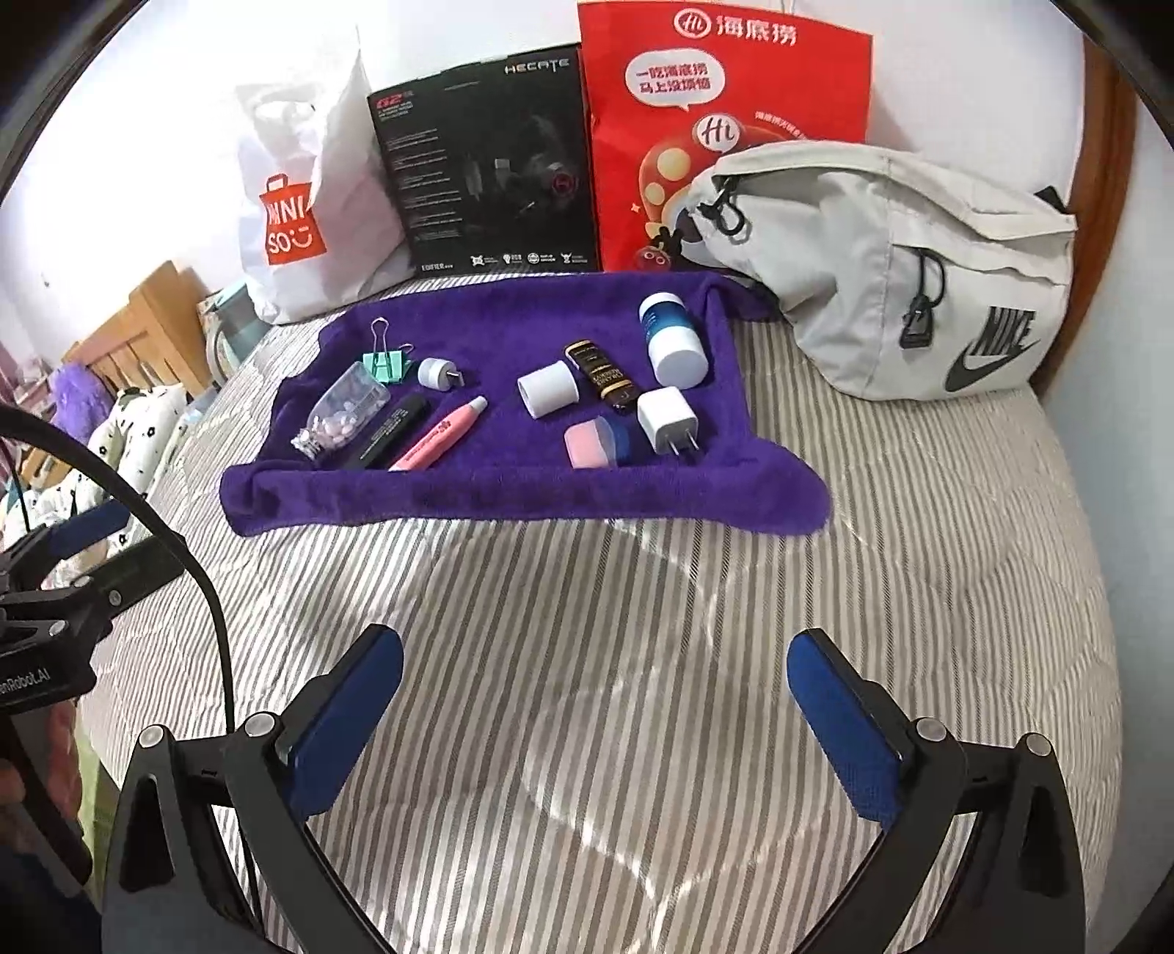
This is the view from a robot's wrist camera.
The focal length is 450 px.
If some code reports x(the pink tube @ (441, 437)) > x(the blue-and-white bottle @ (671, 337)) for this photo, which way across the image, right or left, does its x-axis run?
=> Left
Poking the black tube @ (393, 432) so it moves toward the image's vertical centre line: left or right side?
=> Left
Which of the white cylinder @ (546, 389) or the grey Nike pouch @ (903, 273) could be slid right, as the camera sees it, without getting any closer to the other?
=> The grey Nike pouch
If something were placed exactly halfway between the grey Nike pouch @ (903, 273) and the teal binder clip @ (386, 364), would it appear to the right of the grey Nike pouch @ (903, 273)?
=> No
